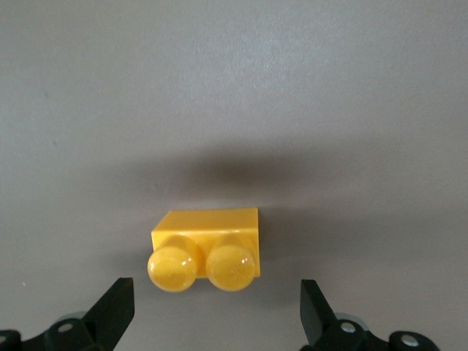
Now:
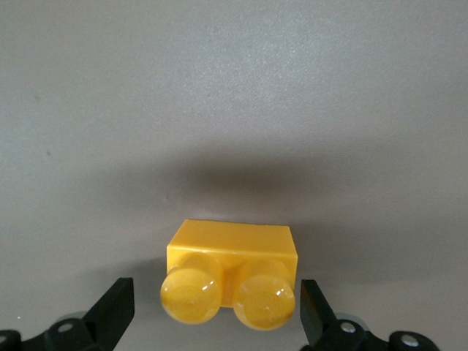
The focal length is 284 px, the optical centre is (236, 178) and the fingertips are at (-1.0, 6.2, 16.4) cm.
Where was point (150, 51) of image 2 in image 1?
[146, 59]
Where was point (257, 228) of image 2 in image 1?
[229, 211]
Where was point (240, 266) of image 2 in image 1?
[212, 243]
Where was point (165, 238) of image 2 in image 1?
[152, 224]
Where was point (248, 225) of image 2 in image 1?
[222, 210]
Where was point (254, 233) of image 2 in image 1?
[226, 217]
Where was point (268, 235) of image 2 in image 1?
[239, 217]
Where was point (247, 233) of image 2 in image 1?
[221, 217]
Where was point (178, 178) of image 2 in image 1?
[166, 170]
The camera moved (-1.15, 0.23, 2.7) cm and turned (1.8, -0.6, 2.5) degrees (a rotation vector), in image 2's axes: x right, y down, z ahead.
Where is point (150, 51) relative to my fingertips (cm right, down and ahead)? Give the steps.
Same point in image 1: (146, 59)
Lens distortion: small
Corrected for the turn = (146, 59) rotated by (-1.8, 0.6, -2.5) degrees = (146, 74)
Shift in y = 74 - 51 = 23 px
Pixels from centre = 74 - 178 = -104 px
Depth = (focal length × move down - pixels from centre × move ahead) / shift = (284 × 0.23 - (-104) × 2.7) / 23 = (65.32 - (-280.8)) / 23 = 346.12 / 23 = 15.0 cm
Right of the camera = (x - centre x) × depth / focal length = (150 - 236) × 15.0 / 284 = -4.5 cm
Down from the camera = (y - centre y) × depth / focal length = (51 - 178) × 15.0 / 284 = -6.7 cm
From the fingertips = (right, down, depth) - fingertips = (-4.5, -6.7, 15.0) - (-1.0, 6.2, 16.4) = (-3.5, -12.9, -1.4) cm
Would the fingertips close on that exact spot? no
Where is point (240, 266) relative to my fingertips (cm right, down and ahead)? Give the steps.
Same point in image 1: (212, 243)
Lens distortion: small
Corrected for the turn = (212, 243) rotated by (-1.8, 0.6, -2.5) degrees = (218, 253)
Shift in x = 218 - 240 = -22 px
Pixels from centre = 218 - 236 = -18 px
Depth = (focal length × move right - pixels from centre × move ahead) / shift = (284 × (-1.15) - (-18) × 2.7) / (-22) = (-326.6 - (-48.6)) / (-22) = -278 / (-22) = 12.6 cm
Right of the camera = (x - centre x) × depth / focal length = (240 - 236) × 12.6 / 284 = 0.2 cm
Down from the camera = (y - centre y) × depth / focal length = (266 - 178) × 12.6 / 284 = 3.9 cm
From the fingertips = (right, down, depth) - fingertips = (0.2, 3.9, 12.6) - (-1.0, 6.2, 16.4) = (1.2, -2.3, -3.8) cm
Would the fingertips close on that exact spot? no
